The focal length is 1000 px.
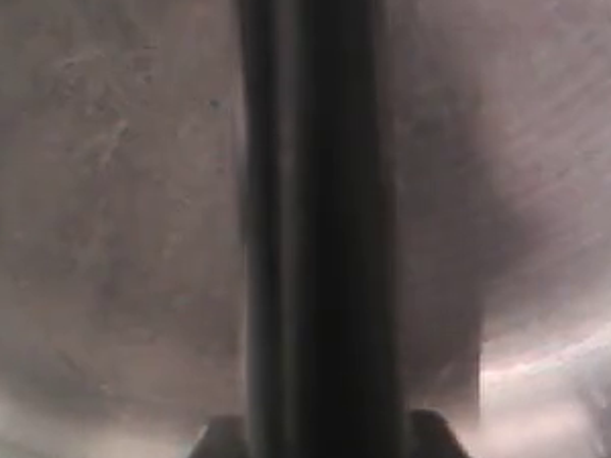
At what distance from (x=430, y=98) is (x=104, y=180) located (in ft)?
0.179

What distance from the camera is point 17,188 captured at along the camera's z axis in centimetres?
16.6

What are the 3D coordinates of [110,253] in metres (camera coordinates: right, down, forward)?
(-0.033, 0.004, 0.168)

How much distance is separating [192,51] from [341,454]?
3.00 inches

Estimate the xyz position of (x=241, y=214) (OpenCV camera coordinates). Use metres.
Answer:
(-0.011, -0.002, 0.165)

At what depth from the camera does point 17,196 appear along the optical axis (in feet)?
0.547

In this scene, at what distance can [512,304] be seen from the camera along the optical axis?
0.164 m

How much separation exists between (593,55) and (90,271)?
0.290 feet

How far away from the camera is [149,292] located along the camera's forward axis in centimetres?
16.8

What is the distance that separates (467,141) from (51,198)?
0.225ft

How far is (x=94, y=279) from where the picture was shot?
0.554 feet

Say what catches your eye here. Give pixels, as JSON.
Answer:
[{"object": "knife", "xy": [310, 127]}]

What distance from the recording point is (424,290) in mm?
165

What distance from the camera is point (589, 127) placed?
159 millimetres

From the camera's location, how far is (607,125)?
15.9 cm
